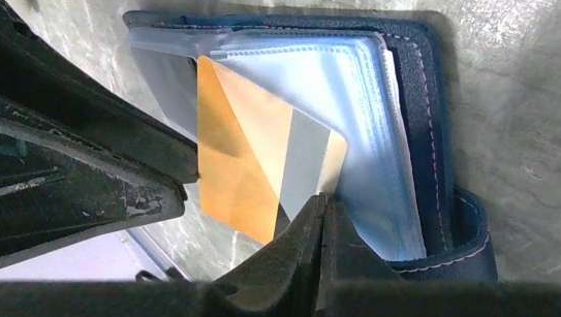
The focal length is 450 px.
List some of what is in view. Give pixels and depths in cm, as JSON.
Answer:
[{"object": "blue wallet", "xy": [435, 108], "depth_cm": 9.6}]

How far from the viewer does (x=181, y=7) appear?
0.173 metres

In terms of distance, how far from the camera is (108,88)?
0.320 metres

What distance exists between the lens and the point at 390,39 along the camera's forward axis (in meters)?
0.094

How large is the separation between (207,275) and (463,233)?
1.128 ft

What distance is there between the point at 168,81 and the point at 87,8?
11.0 cm

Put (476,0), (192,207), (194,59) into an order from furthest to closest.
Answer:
(192,207)
(194,59)
(476,0)

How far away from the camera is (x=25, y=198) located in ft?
0.508

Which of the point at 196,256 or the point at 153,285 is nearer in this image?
the point at 153,285

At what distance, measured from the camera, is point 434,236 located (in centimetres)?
11.3

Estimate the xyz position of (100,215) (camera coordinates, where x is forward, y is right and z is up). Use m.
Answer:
(0.156, -0.058, -0.018)

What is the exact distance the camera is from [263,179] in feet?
0.544

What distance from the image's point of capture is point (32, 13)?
1.226ft

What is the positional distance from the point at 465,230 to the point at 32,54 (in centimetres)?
15.6

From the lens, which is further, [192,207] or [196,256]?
[196,256]

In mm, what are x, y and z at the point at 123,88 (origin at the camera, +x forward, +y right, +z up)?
(293, -96, 44)

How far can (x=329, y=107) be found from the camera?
117mm

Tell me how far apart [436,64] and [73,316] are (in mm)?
81
